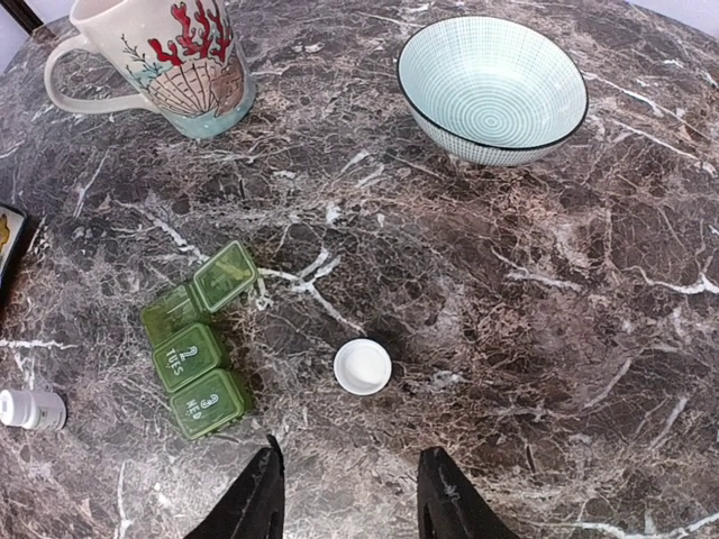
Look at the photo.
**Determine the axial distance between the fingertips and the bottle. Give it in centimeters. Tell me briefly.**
Something like 7.1 centimetres.

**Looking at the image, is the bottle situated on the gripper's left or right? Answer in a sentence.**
The answer is left.

